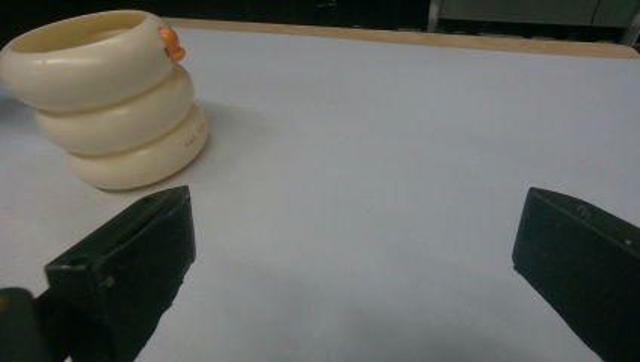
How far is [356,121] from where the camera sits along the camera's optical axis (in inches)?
10.87

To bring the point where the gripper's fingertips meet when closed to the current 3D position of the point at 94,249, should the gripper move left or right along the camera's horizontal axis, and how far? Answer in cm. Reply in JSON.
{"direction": "left", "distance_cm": 4.9}

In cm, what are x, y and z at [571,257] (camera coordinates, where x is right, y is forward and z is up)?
(5.5, 7.1, -1.7)

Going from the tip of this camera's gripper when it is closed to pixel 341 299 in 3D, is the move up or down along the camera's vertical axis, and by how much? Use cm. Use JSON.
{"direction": "down", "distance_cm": 5.2}

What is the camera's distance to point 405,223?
0.19m

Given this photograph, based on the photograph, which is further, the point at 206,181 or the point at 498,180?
the point at 206,181

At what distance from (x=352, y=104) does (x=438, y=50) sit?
0.15 metres

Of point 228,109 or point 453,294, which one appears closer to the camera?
point 453,294

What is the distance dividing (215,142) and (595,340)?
25.9 cm

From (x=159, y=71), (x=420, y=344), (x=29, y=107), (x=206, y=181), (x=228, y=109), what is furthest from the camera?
(x=29, y=107)

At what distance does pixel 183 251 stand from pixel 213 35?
0.48 metres

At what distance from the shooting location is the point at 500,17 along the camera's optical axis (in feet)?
4.88

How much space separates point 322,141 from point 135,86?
0.13 meters

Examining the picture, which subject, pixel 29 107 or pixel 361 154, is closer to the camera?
pixel 361 154

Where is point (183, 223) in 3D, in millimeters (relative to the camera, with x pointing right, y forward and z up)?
(-33, 80, -11)

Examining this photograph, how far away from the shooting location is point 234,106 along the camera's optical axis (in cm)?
31.5

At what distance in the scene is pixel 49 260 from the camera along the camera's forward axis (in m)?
0.20

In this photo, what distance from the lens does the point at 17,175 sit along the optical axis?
10.45 inches

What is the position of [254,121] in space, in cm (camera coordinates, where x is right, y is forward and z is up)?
(-5.8, 29.1, 5.3)

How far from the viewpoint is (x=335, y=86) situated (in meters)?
0.33

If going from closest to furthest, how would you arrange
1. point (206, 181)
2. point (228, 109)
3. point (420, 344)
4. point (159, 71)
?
point (420, 344)
point (159, 71)
point (206, 181)
point (228, 109)

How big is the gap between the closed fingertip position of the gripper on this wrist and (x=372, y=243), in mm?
80

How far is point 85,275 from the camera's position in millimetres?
54

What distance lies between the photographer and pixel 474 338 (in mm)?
142

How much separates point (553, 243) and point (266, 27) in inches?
22.24

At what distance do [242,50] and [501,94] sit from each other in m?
0.31

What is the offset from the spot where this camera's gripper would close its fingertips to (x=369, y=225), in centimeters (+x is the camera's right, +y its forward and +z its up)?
(2.0, 8.2, -2.0)
